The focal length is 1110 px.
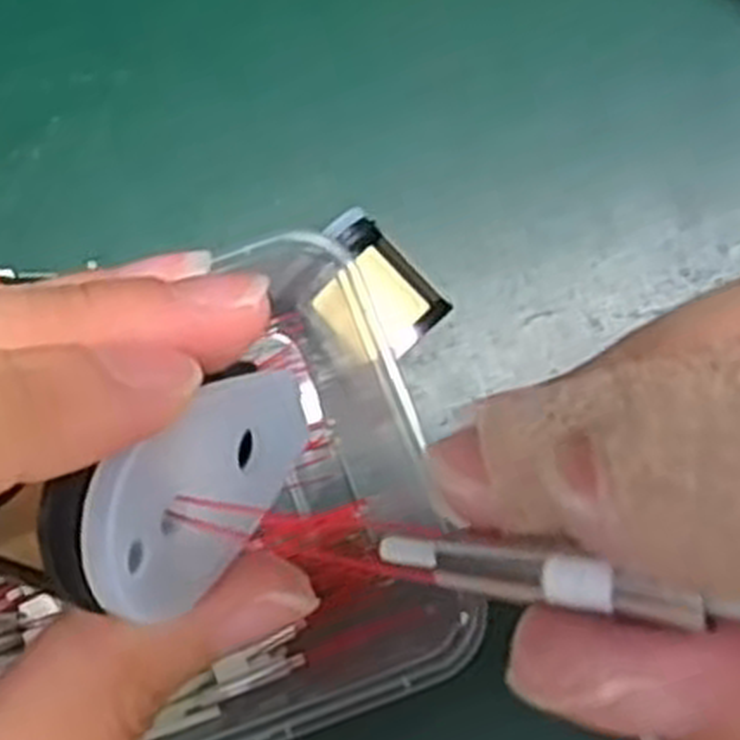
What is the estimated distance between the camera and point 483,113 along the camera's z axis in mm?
342

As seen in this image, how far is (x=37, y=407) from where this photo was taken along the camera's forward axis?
0.10 meters

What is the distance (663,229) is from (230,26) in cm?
14.5

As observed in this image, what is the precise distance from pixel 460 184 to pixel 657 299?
67 mm

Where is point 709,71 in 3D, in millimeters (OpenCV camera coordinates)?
(104, -93, 352)

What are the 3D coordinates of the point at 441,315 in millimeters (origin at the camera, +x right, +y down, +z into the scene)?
(20, -17, 328)

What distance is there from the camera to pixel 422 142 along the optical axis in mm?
340

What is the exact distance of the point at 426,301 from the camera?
1.078ft

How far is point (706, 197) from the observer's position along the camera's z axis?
1.145ft

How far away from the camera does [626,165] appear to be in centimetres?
34.6

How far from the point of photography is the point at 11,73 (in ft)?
1.06

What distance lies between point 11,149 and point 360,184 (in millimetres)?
106

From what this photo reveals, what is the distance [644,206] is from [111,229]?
0.16 m

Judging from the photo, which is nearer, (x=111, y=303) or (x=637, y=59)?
(x=111, y=303)

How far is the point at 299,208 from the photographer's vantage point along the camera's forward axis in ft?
1.10

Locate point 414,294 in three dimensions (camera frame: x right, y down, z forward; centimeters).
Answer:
(1.2, -2.3, 32.9)

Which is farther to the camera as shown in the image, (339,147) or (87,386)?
(339,147)

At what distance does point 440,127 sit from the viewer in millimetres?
341

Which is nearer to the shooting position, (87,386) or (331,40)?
(87,386)

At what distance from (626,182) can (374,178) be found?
76 millimetres

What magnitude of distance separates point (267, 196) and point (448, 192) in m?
0.06
